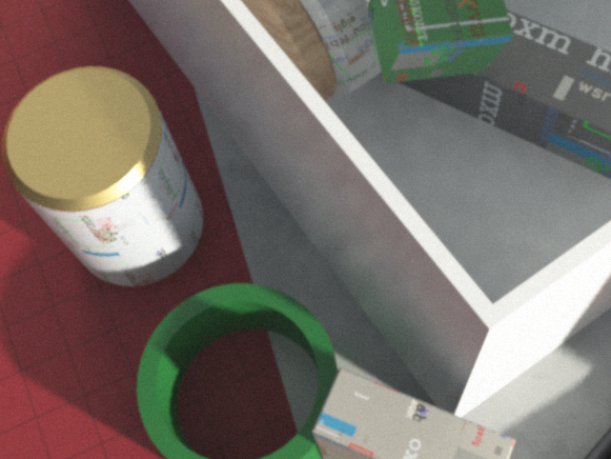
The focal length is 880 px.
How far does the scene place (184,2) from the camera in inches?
15.96

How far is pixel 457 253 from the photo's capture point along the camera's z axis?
47.1 cm

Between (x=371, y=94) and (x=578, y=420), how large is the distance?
212 millimetres

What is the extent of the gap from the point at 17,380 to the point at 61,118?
154 millimetres

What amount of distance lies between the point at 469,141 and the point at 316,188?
13.9 centimetres

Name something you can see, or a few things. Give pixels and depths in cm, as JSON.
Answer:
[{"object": "box", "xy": [406, 440], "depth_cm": 35.1}, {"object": "can", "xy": [104, 174], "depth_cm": 38.5}]

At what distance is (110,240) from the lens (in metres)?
0.417

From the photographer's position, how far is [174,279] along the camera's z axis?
48.2 centimetres

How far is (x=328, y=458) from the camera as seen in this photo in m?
0.418

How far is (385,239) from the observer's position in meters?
0.335

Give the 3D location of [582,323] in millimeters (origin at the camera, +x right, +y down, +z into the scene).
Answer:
(136, 46, 434)

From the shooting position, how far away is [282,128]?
1.247 ft

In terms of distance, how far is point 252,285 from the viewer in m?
0.425

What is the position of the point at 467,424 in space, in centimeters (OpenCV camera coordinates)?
(6.5, 7.8, 35.2)

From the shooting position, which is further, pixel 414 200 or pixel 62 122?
pixel 414 200

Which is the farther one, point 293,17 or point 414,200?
point 414,200

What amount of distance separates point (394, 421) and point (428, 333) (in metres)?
0.039

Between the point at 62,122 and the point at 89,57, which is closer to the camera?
the point at 62,122
